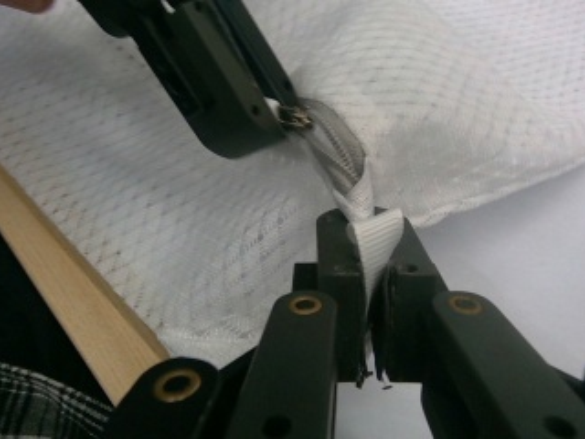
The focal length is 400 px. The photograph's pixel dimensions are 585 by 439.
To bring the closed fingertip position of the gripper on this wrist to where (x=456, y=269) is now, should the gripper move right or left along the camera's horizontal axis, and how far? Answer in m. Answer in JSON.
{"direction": "right", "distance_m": 0.046}

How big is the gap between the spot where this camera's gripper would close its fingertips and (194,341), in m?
0.066

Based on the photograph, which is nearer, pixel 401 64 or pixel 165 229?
pixel 401 64

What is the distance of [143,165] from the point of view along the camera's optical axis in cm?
17.6

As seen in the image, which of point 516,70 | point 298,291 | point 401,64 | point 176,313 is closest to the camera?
point 298,291

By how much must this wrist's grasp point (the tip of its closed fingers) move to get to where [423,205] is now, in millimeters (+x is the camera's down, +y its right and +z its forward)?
(-11, 29, 28)

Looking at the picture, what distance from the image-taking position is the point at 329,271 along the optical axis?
0.252 feet

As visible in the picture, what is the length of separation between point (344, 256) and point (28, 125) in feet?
0.594

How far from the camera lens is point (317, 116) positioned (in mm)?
97

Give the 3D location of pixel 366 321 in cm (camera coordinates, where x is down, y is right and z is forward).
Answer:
(2.1, 1.5, 8.1)

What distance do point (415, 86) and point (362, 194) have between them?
0.178ft

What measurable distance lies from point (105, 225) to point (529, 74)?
0.678 feet

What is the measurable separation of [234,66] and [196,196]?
0.247 feet

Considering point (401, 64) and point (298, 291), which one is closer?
point (298, 291)

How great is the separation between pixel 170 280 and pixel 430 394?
0.369 feet

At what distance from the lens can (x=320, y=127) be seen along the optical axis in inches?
3.75

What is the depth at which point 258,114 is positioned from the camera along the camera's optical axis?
0.107m

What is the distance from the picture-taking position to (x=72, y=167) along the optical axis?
18.2 centimetres

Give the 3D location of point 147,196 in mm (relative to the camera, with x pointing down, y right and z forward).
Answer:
(-10, -60, 171)

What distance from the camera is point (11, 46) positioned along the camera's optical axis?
0.206 metres

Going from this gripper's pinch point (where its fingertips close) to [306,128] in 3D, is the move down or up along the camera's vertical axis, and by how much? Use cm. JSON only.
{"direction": "up", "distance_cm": 2.8}

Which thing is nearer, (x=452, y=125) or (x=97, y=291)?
(x=452, y=125)

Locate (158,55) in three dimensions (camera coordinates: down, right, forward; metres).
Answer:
(-0.042, -0.034, 0.104)

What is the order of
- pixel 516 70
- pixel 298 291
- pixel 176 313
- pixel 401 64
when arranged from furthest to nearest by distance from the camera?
pixel 516 70 > pixel 176 313 > pixel 401 64 > pixel 298 291

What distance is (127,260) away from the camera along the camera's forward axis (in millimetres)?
163

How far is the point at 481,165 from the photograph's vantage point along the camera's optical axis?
14.2 centimetres

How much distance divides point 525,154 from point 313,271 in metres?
0.110
